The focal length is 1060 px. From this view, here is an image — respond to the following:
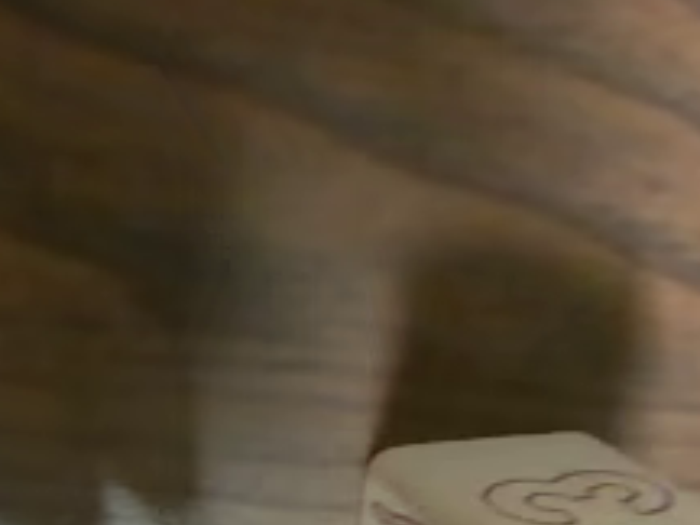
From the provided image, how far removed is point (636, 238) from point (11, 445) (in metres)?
0.072

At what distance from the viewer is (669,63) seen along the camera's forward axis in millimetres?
120

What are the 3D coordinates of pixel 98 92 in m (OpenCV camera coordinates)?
(-0.023, -0.015, 0.093)

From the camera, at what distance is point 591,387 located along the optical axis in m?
0.126

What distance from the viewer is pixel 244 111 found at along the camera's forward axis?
10.0 cm

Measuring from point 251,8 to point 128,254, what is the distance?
2.5cm

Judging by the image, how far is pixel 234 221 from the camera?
102 mm

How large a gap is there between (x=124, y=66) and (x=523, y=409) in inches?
2.34

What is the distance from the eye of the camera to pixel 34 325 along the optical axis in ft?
0.312

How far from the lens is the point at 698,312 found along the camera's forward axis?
130 mm

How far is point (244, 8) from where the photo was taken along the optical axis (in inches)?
3.85

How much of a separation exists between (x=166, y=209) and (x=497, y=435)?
48mm

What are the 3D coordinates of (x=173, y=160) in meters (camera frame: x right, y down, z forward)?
(-0.017, -0.009, 0.098)

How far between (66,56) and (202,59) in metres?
0.013

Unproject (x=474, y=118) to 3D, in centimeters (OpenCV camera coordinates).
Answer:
(1.2, -1.4, 11.1)

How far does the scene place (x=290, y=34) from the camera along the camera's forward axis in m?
0.100

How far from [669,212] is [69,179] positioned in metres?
0.068

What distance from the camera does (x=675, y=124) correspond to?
122mm

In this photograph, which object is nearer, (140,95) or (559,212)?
(140,95)

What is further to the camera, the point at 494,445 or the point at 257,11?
the point at 494,445
